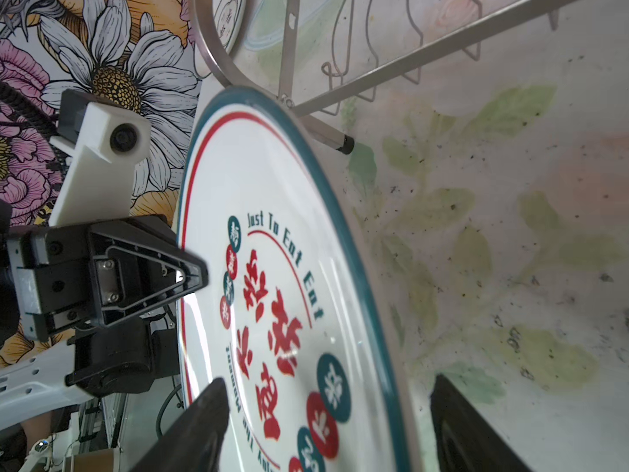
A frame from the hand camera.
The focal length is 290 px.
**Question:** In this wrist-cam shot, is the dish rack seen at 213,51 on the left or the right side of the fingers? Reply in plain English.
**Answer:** From the hand's current position, the dish rack seen at 213,51 is to the left.

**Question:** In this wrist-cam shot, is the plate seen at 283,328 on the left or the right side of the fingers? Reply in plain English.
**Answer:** From the hand's current position, the plate seen at 283,328 is to the left.

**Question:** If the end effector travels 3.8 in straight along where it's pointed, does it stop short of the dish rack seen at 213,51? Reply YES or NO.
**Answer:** YES

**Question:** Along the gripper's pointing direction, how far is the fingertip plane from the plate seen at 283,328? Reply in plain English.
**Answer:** To be level with the plate seen at 283,328, the gripper must still advance 2.0 cm.

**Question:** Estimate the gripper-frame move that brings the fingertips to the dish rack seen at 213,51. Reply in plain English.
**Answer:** The hand-frame displacement from the fingertips to the dish rack seen at 213,51 is 7.6 cm left, 9.6 cm up and 15.1 cm forward.

